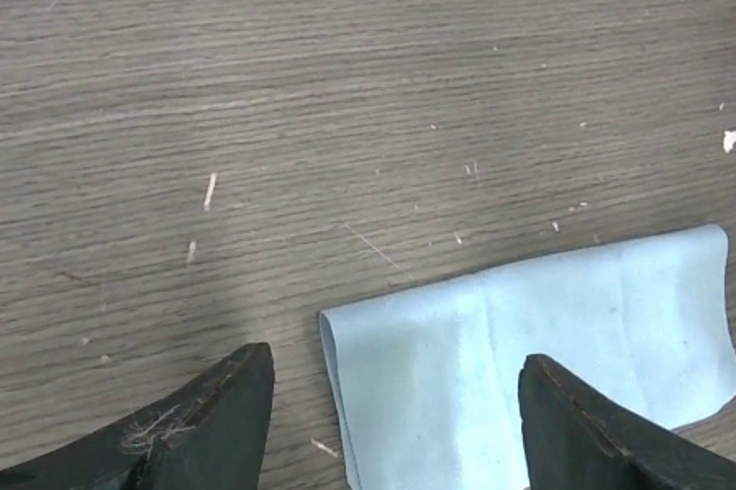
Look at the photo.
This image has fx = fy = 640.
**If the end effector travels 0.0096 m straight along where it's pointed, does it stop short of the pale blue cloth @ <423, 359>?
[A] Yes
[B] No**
[A]

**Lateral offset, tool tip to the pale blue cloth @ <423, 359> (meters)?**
0.008 m to the right

